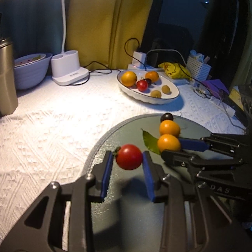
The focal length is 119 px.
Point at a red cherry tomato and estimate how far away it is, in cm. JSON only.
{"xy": [129, 157], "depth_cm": 10.8}
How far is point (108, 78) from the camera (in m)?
0.347
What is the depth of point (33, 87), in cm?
25.0
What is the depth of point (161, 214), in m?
0.109
